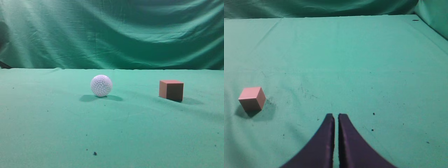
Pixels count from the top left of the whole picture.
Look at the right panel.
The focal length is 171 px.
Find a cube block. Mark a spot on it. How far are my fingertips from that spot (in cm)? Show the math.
Where the fingertips would meet: pixel (335, 113), depth ≈ 12.1 cm
Cube block: pixel (252, 99), depth ≈ 29.4 cm
Ahead = object depth − fingertip depth = 29.4 − 12.1 = 17.3 cm
Right of the fingertips ≈ -14.2 cm
Down from the fingertips ≈ 1.1 cm
Straight-line distance = √(ahead² + right² + down²) = √(17.3² + (-14.2)² + 1.1²) = 22.4 cm
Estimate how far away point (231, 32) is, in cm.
61.1
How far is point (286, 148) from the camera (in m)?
0.249
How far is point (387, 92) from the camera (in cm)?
32.6
